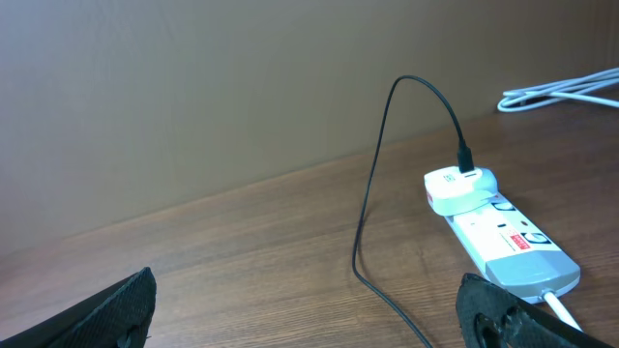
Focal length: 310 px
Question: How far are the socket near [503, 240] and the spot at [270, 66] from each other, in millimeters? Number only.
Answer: 446

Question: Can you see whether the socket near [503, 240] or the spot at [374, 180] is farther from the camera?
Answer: spot at [374, 180]

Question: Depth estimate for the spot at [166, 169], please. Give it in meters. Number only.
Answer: 0.655

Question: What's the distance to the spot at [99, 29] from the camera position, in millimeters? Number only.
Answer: 536

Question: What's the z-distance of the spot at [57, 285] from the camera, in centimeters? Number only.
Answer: 54.3

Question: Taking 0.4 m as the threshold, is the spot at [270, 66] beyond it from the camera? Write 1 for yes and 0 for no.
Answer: 1

